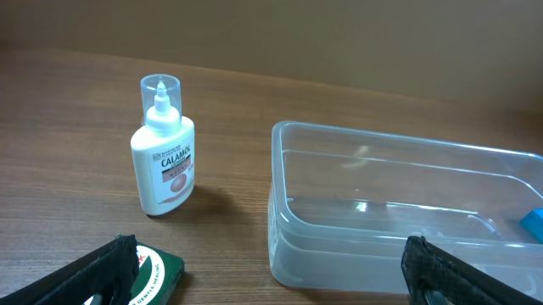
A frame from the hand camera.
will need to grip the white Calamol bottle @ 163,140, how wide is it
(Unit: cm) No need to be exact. 6 cm
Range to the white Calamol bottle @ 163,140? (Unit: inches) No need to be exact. 9 in
